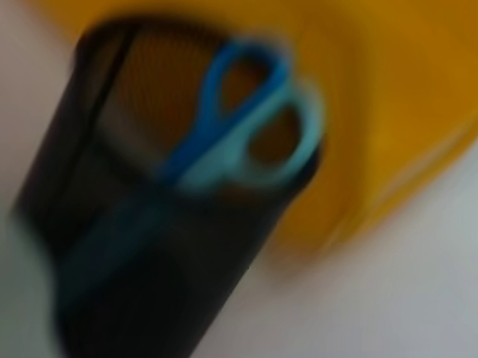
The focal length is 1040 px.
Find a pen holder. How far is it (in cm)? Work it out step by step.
Location: (128, 336)
Endpoints: (42, 143), (240, 278)
Size in pixels = √((240 - 42)² + (278 - 143)²) = 240 px
Physical size ≈ 7.6 cm
Depth = focal length × physical size / size in pixels = 1040 × 7.6 / 240 = 32.9 cm
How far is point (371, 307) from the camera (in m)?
0.438
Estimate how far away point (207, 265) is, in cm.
32.2
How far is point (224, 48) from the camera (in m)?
0.340
